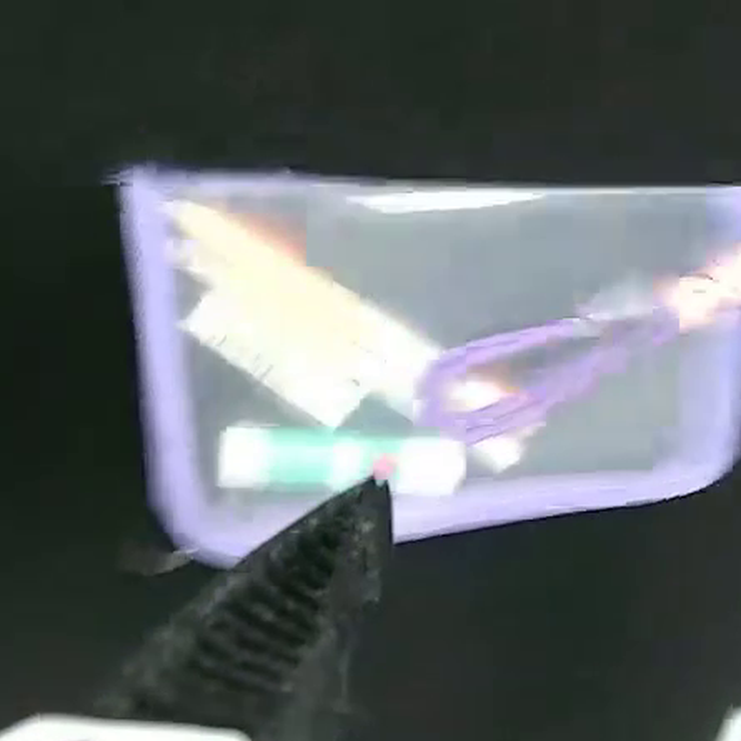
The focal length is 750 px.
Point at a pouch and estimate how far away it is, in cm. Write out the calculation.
Location: (433, 252)
Edge pixels: (455, 531), (465, 183)
Size in the image = sqrt((465 - 455)^2 + (531 - 183)^2) = 348 px
Actual size: about 13.4 cm
Distance from the camera = focal length * actual size / size in the image = 750 * 13.4 / 348 = 28.9 cm
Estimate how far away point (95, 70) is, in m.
0.239
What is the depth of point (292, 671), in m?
0.094
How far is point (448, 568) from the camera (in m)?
0.302
